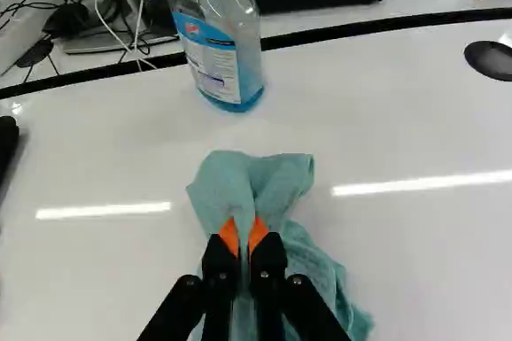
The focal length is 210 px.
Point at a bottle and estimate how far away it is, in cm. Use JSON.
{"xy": [211, 1], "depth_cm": 20.6}
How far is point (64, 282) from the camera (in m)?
0.243
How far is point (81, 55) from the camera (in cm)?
42.1
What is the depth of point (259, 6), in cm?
38.5
